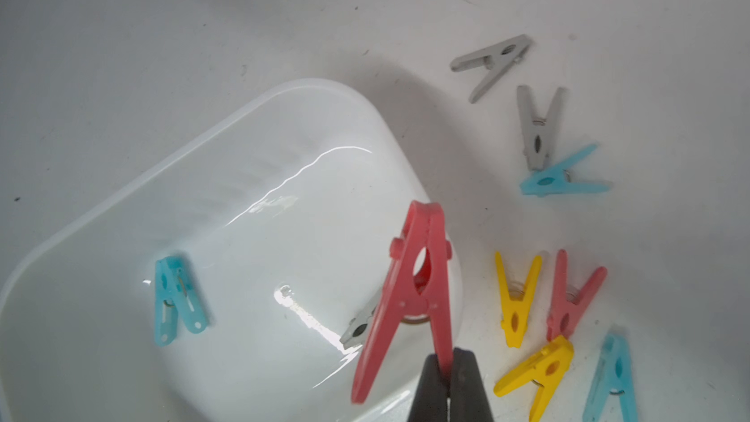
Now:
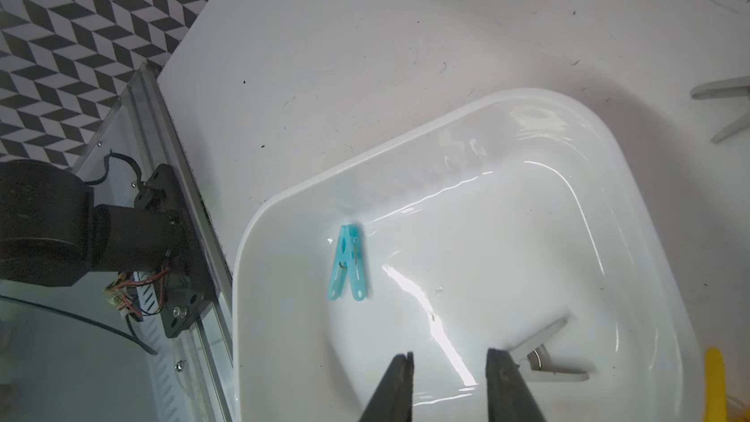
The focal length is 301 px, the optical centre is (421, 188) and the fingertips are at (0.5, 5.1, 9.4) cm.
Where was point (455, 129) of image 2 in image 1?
[251, 128]
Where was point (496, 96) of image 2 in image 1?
[277, 89]
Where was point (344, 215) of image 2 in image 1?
[159, 248]
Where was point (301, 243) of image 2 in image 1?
[105, 294]
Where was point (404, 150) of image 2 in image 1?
[202, 160]
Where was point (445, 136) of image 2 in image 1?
[244, 137]
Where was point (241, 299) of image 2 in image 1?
[8, 384]
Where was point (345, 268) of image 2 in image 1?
[173, 304]
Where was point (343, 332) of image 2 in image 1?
[188, 374]
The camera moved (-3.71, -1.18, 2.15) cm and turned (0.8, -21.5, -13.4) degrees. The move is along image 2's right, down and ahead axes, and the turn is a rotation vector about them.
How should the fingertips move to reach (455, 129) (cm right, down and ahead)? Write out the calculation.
Match in image 1: (251, 128)
Lens distortion: small
With the camera's turn undone = (251, 128) rotated by (-0.8, 21.5, 13.4) degrees = (393, 118)
Shift in x = 393 - 455 = -62 px
Pixels from centre = 393 - 421 = -28 px
Depth = (focal length × move right - pixels from centre × move ahead) / shift = (301 × (-3.71) - (-28) × 2.15) / (-62) = (-1116.71 - (-60.2)) / (-62) = -1056.51 / (-62) = 17.0 cm
Right of the camera ≈ 1.9 cm
Down from the camera ≈ -3.1 cm
Offset = (right, down, depth) - fingertips = (1.9, -3.1, 17.0) - (0.5, 5.1, 9.4) = (1.4, -8.2, 7.6) cm
Would the fingertips close on that exact spot? no
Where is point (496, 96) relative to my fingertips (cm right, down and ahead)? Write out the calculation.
Match in image 1: (277, 89)
Lens distortion: small
With the camera's turn undone = (277, 89) rotated by (-0.8, 21.5, 13.4) degrees = (422, 86)
Shift in x = 422 - 496 = -74 px
Pixels from centre = 422 - 421 = 1 px
Depth = (focal length × move right - pixels from centre × move ahead) / shift = (301 × (-3.71) - 1 × 2.15) / (-74) = (-1116.71 - 2.15) / (-74) = -1118.86 / (-74) = 15.1 cm
Right of the camera ≈ 3.8 cm
Down from the camera ≈ -4.3 cm
Offset = (right, down, depth) - fingertips = (3.8, -4.3, 15.1) - (0.5, 5.1, 9.4) = (3.3, -9.4, 5.7) cm
Would the fingertips close on that exact spot? no
